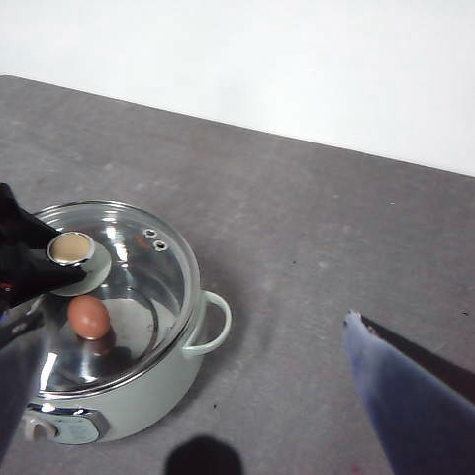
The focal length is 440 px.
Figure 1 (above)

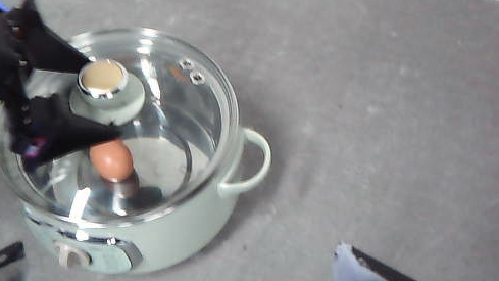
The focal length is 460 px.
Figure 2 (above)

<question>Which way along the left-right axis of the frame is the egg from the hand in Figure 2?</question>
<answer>left</answer>
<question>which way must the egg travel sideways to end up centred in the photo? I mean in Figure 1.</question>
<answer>right</answer>
